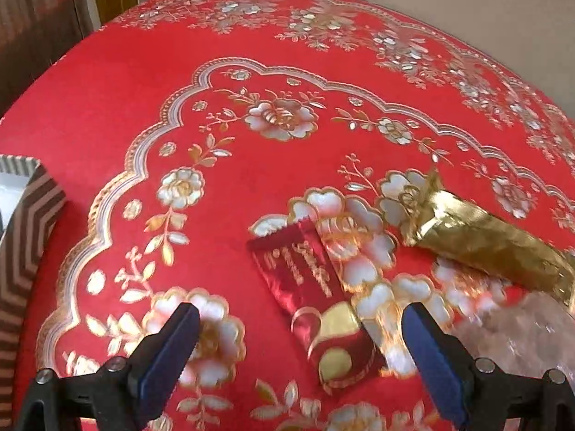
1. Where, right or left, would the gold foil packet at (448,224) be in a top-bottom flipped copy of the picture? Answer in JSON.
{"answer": "right"}
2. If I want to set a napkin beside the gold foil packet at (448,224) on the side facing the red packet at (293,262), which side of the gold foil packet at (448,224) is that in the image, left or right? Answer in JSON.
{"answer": "left"}
